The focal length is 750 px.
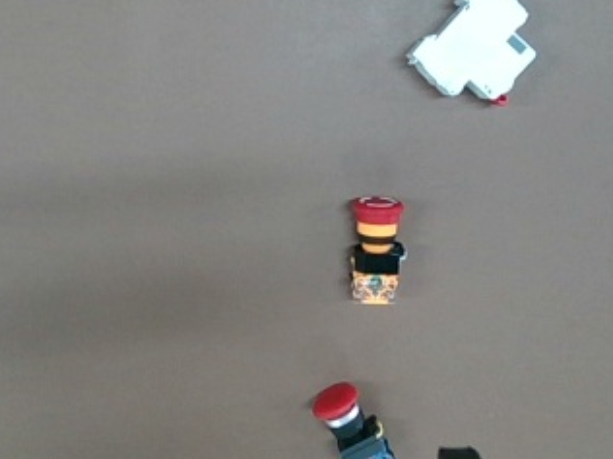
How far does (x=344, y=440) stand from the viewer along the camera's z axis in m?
0.596

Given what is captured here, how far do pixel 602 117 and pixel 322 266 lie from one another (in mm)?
239

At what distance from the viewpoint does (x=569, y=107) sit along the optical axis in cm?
56.9

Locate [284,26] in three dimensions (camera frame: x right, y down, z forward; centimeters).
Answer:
(-1.7, -15.2, 55.3)

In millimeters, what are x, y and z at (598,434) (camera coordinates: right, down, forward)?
(233, 164, 622)

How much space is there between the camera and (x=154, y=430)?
2.017ft

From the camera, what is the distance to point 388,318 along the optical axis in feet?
1.967

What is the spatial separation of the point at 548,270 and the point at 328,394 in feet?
0.644

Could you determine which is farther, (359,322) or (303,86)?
(359,322)

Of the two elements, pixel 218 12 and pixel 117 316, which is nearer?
pixel 218 12

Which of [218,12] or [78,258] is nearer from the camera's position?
[218,12]

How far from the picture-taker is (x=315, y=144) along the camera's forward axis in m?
0.571

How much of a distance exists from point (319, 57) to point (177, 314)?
0.753ft

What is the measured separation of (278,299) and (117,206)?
14.5 centimetres

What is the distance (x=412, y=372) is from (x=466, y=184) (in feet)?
0.511

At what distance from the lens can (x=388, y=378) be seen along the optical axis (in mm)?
609

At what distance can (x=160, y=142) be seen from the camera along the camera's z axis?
569mm

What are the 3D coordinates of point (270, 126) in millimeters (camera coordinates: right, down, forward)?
(-28, -78, 568)

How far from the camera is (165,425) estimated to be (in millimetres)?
614

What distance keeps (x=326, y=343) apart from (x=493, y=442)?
0.158 m

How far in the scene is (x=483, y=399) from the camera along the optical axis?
0.614 m
